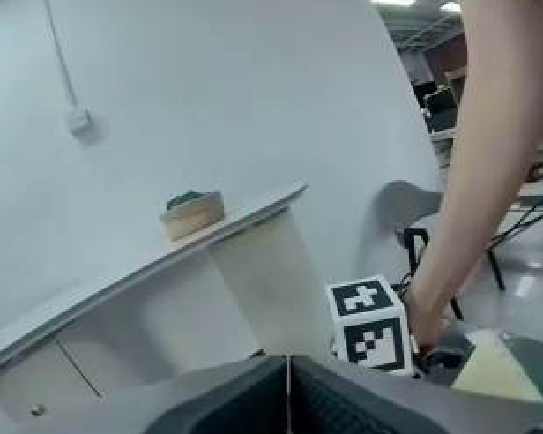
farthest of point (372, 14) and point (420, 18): Point (420, 18)
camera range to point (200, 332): 1.122 m
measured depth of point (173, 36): 1.084 m
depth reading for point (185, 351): 1.094 m
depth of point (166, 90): 1.082 m
